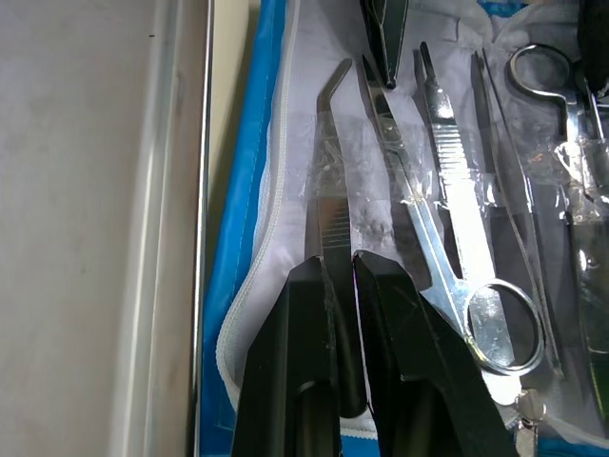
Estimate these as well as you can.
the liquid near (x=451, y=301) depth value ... not in view
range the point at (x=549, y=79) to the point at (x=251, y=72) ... 11.1 cm
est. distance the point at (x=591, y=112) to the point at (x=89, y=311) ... 18.3 cm
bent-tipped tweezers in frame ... 1
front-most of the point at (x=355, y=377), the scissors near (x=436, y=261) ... the point at (x=355, y=377)
